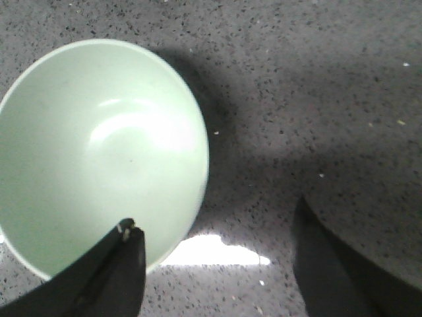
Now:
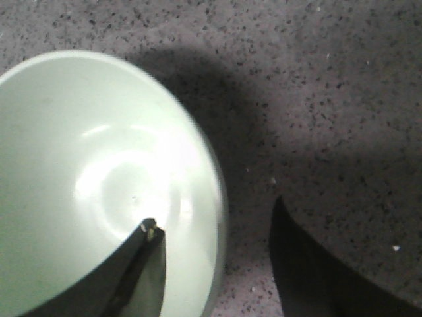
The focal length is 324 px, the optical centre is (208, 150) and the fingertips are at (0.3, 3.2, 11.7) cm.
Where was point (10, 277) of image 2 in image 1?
[31, 228]
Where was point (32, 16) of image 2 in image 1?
[42, 28]
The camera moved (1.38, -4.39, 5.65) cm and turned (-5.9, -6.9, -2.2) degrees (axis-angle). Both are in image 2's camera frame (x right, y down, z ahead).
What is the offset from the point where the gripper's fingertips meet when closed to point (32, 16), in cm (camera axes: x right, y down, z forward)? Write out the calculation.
In image 1: (42, 28)
Lens distortion: small
Without the rotation = (42, 28) rotated by (5.9, 6.9, 2.2) degrees = (88, -10)
Parallax in x = 88 - 32 = 56 px
Pixels from centre = 88 - 208 = -120 px
Depth = (focal length * move right - pixels from centre * move ahead) / parallax = (324 * 1.38 - (-120) * 5.65) / 56 = (447.12 - (-678)) / 56 = 1125.12 / 56 = 20.1 cm
Right of the camera = (x - centre x) * depth / focal length = (32 - 208) * 20.1 / 324 = -10.9 cm
Down from the camera = (y - centre y) * depth / focal length = (16 - 150) * 20.1 / 324 = -8.3 cm
From the fingertips = (right, down, depth) - fingertips = (-10.9, -8.3, 20.1) - (0.3, 3.2, 11.7) = (-11.2, -11.5, 8.4) cm
Between the fingers? no
